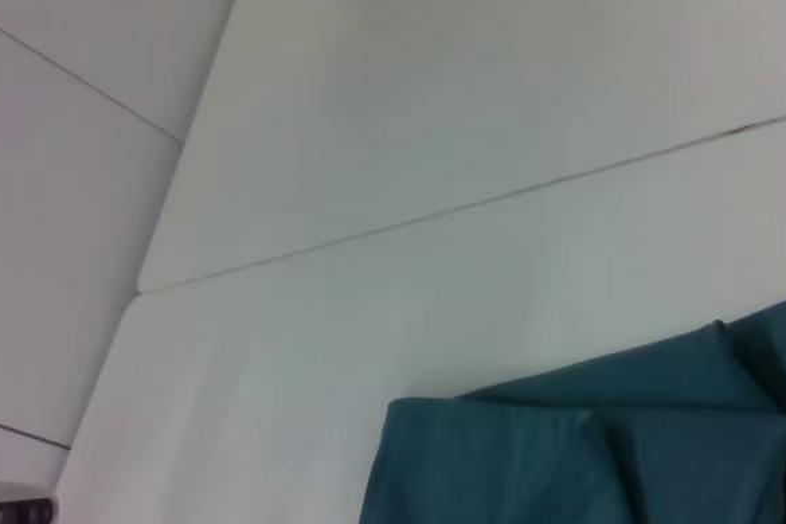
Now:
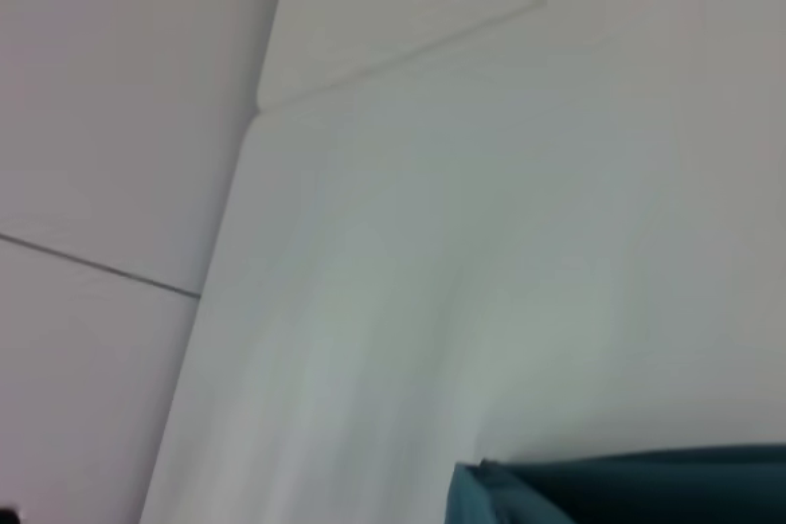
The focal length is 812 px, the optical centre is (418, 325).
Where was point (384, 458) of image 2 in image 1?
out of view
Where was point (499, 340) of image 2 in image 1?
[306, 496]
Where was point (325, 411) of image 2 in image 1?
out of view
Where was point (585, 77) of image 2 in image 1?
[379, 299]
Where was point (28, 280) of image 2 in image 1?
out of view
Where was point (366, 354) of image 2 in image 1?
[208, 507]
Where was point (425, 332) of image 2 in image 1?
[254, 489]
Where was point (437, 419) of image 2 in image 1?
out of view
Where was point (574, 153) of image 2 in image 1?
[368, 354]
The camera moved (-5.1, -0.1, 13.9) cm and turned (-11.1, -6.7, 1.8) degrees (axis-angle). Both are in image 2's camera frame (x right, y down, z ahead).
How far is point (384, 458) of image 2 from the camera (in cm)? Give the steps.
Match in image 1: out of view, so can't triangulate
Depth by eye ~ 48.9 cm
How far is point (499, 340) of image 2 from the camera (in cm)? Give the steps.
Match in image 1: (306, 496)
Lens distortion: small
Corrected for the turn = (306, 496) rotated by (11.1, 6.7, -1.8) degrees = (406, 337)
Parallax in x = 406 - 499 = -93 px
Pixels from centre = 406 - 418 = -12 px
Depth = (focal length * move right - pixels from centre * move ahead) / parallax = (812 * (-5.1) - (-12) * 13.9) / (-93) = (-4141.2 - (-166.8)) / (-93) = -3974.4 / (-93) = 42.7 cm
